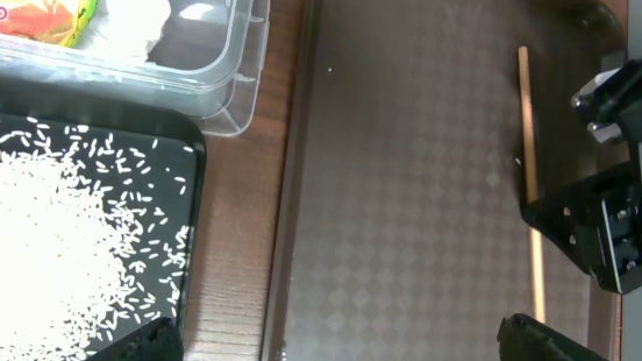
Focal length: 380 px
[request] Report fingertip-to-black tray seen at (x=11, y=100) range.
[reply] 26 centimetres
